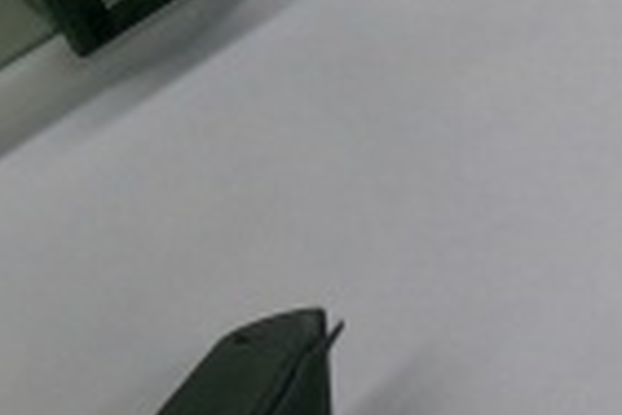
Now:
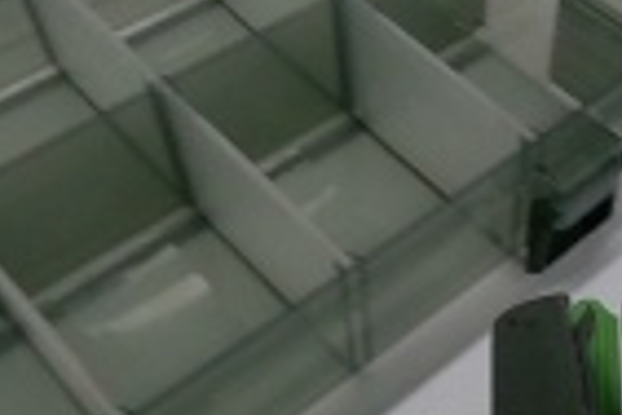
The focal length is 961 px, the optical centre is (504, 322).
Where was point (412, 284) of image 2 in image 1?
out of view
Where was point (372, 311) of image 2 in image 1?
out of view
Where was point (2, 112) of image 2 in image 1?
out of view
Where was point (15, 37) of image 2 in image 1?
out of view
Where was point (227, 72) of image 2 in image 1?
out of view
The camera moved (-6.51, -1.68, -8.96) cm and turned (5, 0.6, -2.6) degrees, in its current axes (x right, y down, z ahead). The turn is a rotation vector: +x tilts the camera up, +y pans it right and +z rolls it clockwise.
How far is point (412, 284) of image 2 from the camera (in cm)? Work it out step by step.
In image 1: out of view, so can't triangulate
Depth ~ 19.6 cm
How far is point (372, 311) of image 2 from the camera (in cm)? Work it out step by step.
In image 1: out of view, so can't triangulate
Depth ~ 19.2 cm
